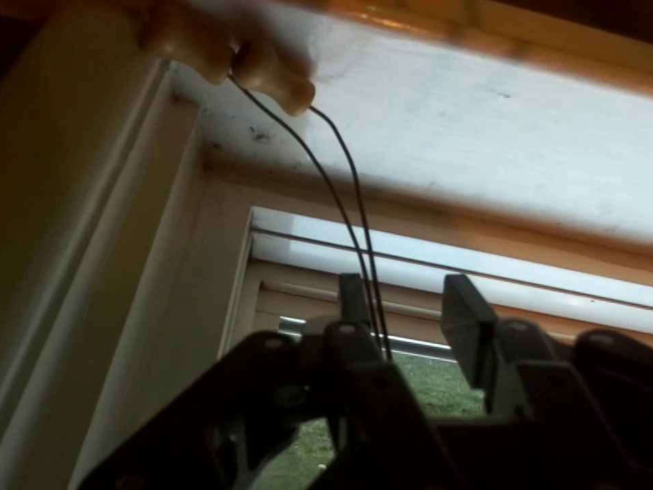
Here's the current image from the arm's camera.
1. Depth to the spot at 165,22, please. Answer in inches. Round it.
7
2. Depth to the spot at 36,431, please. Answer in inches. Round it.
5
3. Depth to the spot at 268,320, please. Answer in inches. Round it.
11
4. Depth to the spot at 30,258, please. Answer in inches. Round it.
5
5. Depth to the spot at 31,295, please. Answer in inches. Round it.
5
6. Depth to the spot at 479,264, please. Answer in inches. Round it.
10
